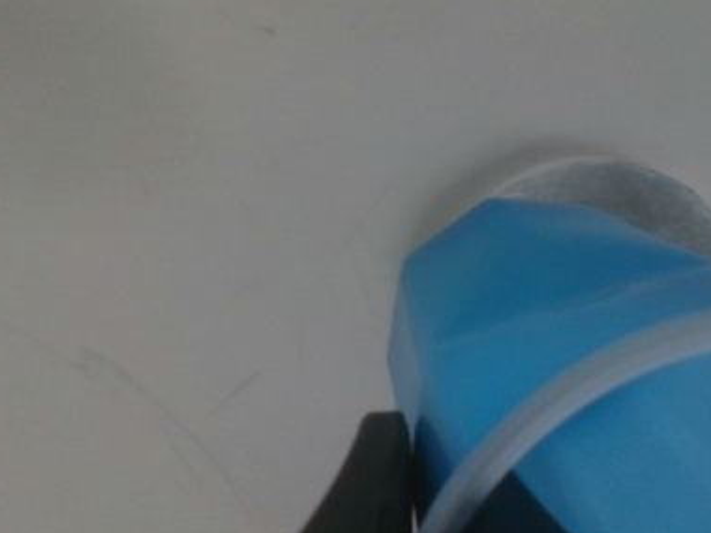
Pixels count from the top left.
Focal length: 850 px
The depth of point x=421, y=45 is 0.230 m.
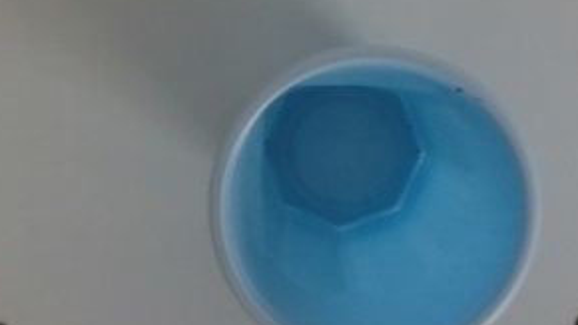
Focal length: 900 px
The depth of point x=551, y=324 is 0.280 m.
